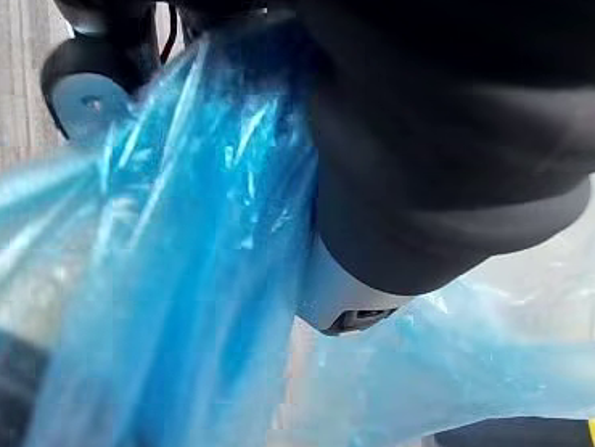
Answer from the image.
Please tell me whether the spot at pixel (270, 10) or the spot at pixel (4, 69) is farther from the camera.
The spot at pixel (4, 69).
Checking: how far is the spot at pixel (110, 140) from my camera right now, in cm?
9.8 centimetres.
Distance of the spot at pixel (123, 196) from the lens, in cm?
9.7 centimetres.
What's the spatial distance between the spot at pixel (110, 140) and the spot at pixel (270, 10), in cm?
4.0 centimetres.
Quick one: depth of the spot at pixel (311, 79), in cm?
9.0 centimetres.
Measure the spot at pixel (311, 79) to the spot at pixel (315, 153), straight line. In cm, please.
1.3 centimetres.
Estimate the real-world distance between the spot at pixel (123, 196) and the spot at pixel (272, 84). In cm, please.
3.6 centimetres.
